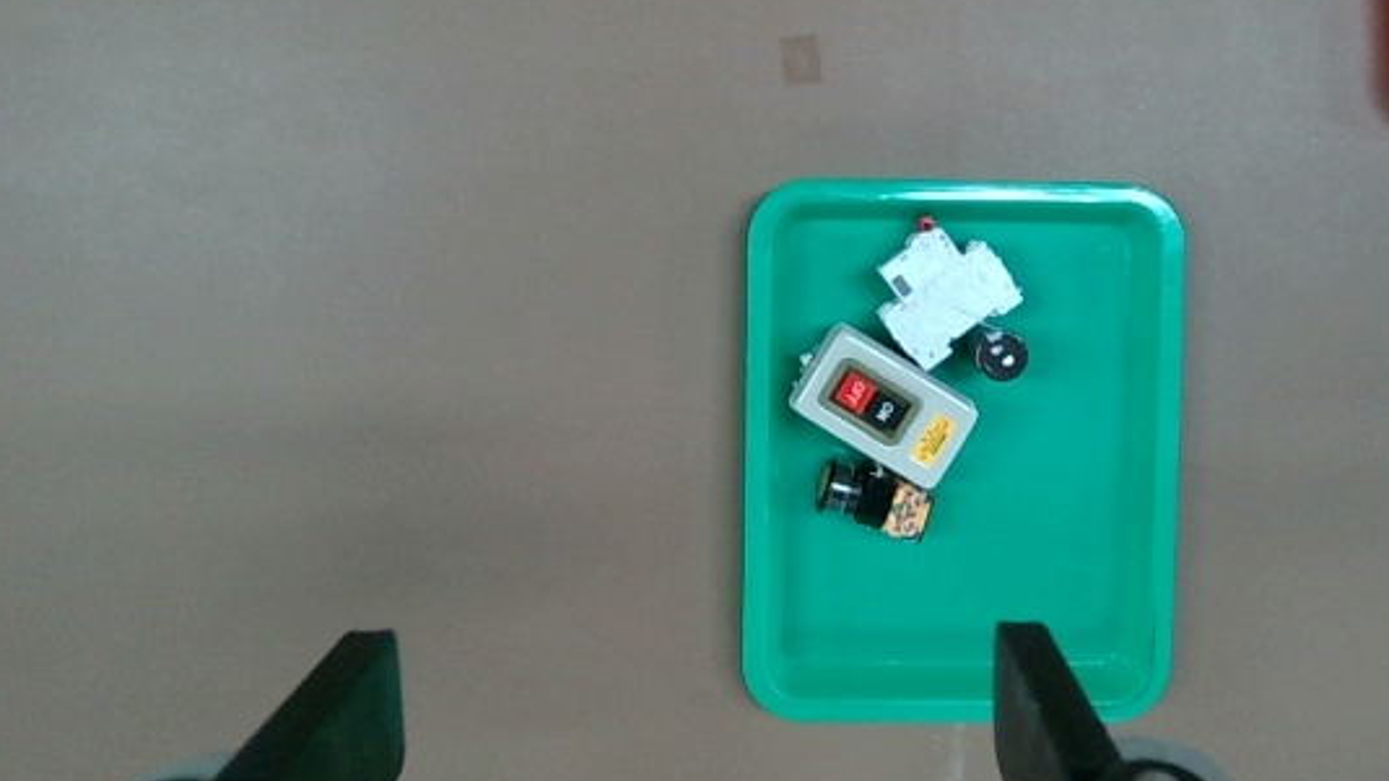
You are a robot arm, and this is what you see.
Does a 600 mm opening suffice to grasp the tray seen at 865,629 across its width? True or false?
True
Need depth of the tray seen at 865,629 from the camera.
64 cm
